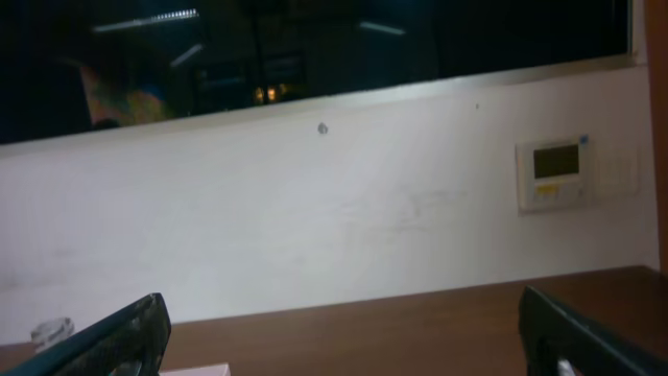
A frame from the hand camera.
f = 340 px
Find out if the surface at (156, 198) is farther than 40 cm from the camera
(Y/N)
Y

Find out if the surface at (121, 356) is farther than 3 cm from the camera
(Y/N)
Y

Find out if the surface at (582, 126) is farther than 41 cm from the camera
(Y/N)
Y

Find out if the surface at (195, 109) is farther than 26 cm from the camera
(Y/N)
Y

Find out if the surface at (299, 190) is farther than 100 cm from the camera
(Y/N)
N

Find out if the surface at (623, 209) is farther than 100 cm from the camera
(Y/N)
N

